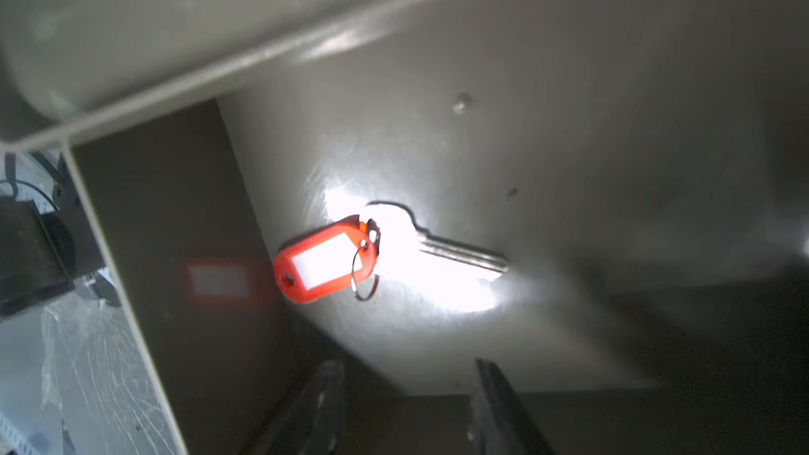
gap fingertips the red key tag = 57 millimeters
